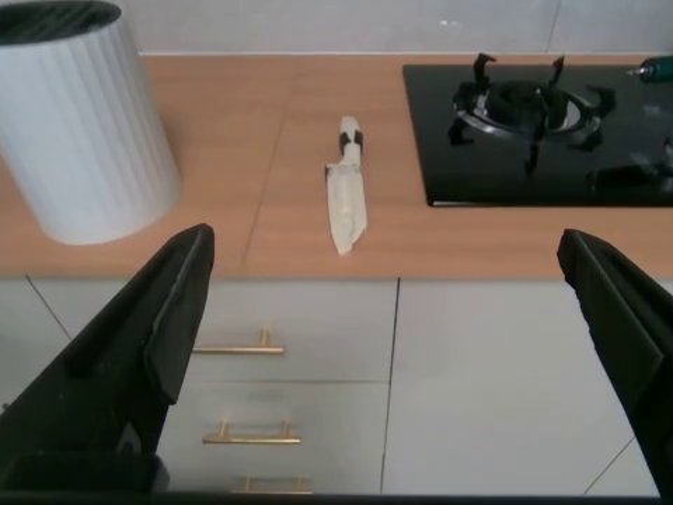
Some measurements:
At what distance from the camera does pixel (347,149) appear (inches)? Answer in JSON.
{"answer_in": 22.7}
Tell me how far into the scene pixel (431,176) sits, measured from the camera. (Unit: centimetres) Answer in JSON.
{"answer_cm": 55.2}
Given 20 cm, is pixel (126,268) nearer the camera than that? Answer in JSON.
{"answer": false}
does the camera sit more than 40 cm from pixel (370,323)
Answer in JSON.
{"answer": true}
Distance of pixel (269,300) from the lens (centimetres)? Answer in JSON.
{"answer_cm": 49.9}
